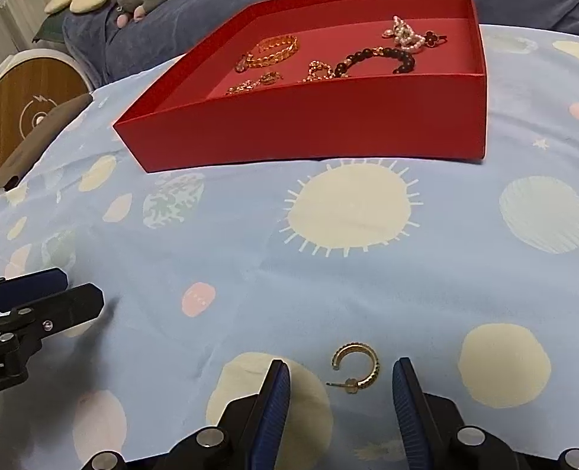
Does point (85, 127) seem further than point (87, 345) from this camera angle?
Yes

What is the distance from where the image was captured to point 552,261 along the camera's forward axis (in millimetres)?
123

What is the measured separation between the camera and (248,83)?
1.034ft

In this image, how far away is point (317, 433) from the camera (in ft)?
0.375

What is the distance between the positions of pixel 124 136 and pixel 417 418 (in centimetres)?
25.4

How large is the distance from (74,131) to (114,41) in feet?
2.783

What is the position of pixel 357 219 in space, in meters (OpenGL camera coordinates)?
(0.032, 0.008, -0.170)

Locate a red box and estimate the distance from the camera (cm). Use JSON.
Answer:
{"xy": [315, 125], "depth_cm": 18.7}

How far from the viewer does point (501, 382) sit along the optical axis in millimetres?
103

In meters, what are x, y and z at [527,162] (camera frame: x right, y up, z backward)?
(0.123, 0.042, -0.159)

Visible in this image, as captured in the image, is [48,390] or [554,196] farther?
[48,390]

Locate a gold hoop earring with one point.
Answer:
[356, 365]

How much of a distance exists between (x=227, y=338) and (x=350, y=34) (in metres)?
0.313

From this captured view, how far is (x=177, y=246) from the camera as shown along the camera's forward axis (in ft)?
0.662

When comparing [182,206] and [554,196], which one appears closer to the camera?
[554,196]

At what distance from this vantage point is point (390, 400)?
0.373 ft

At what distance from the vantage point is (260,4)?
0.358 metres

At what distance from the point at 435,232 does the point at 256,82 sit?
0.230 metres

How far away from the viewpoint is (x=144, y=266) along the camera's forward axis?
7.94 inches

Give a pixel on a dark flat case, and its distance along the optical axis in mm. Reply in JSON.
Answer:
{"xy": [38, 142], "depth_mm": 466}
